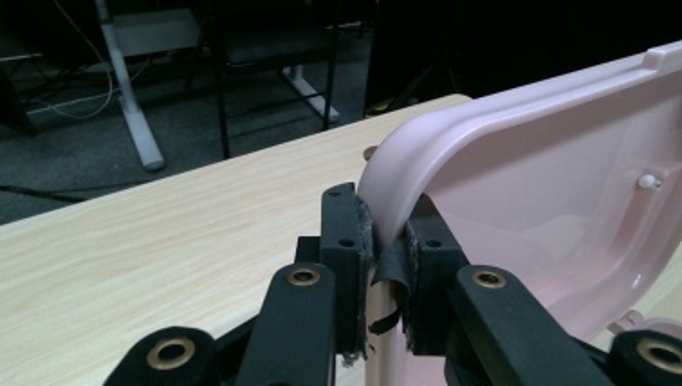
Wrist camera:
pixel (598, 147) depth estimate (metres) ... 0.19
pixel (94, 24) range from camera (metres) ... 1.61
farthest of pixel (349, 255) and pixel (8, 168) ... pixel (8, 168)
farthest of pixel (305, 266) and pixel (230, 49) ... pixel (230, 49)
